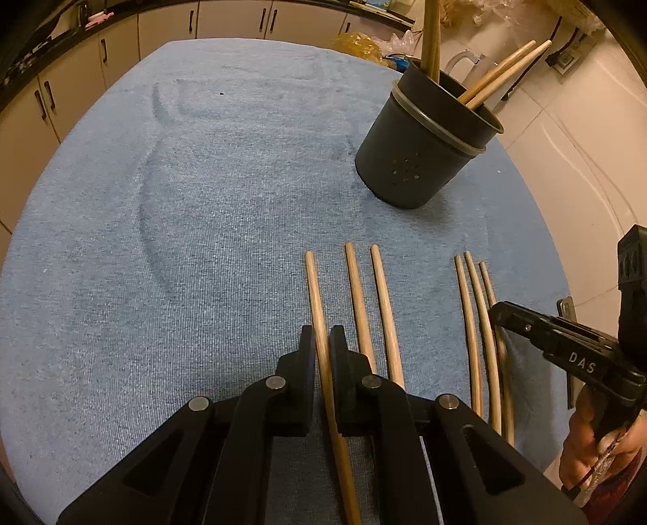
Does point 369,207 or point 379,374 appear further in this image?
point 369,207

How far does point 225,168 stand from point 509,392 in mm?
281

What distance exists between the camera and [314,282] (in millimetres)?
138

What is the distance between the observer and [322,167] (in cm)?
18.1

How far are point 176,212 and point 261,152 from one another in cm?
7.9

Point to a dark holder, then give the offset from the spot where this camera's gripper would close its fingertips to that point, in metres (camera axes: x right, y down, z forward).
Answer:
(425, 141), offset (0.065, -0.115, 0.000)

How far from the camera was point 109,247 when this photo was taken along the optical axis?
0.111 metres

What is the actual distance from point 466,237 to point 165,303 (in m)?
0.239

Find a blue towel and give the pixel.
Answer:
(182, 242)

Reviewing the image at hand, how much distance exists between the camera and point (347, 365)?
87 millimetres

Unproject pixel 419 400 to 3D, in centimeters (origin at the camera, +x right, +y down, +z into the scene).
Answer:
(3.3, 4.4, 7.0)

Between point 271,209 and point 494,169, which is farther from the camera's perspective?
point 494,169

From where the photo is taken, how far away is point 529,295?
20.4 centimetres

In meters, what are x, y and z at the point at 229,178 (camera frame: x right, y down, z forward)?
(-0.063, -0.062, 0.154)

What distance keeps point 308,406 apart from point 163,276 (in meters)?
0.102

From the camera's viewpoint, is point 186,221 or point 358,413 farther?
point 186,221

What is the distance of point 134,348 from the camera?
0.097 meters

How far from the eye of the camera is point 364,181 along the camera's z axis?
186 mm

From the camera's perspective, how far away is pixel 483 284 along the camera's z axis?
184 mm
